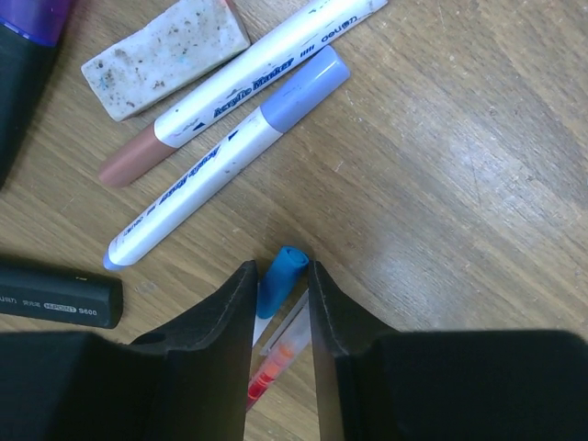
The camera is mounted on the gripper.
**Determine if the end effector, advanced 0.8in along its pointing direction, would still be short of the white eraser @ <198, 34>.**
Yes.

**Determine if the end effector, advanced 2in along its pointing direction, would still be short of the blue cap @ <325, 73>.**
No.

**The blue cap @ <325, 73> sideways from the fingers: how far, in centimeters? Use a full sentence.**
For the fingers to line up with the blue cap @ <325, 73>, the hand should shift 1.6cm to the right.

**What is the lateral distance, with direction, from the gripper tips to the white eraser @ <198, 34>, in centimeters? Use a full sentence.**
With respect to the gripper tips, the lateral displacement of the white eraser @ <198, 34> is 2.4cm to the left.

